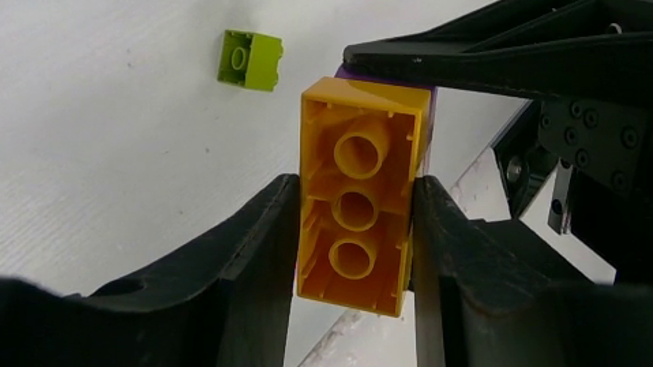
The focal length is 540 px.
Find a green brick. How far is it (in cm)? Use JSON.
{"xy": [250, 53], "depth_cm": 29.8}
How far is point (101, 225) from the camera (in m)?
0.283
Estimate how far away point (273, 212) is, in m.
0.114
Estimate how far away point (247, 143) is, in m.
0.338
